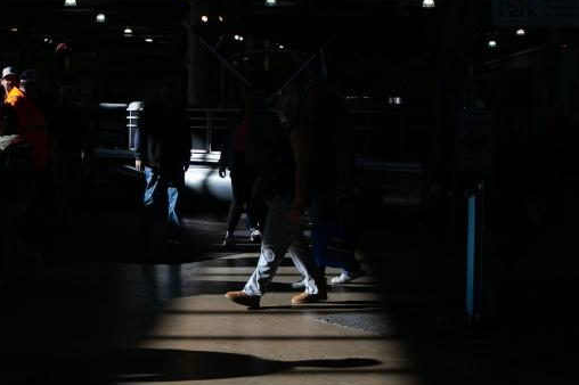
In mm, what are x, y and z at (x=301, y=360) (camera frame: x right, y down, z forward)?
(70, 1054, 6434)

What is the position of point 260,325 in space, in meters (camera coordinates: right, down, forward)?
(-0.22, 0.97, 7.43)

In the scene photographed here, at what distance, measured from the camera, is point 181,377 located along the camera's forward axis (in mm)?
5882

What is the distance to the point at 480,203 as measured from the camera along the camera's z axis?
23.9 ft

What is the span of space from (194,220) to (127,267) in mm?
4706

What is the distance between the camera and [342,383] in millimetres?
5928

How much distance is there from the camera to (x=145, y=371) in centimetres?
595

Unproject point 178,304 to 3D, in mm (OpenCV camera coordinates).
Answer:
(-885, 893, 8017)

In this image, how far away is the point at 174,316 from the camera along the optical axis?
7584mm

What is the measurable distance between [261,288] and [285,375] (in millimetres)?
1957

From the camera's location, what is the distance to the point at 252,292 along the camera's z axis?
26.2 feet

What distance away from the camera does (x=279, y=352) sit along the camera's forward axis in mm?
6619

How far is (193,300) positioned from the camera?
8245mm

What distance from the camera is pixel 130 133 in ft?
55.1
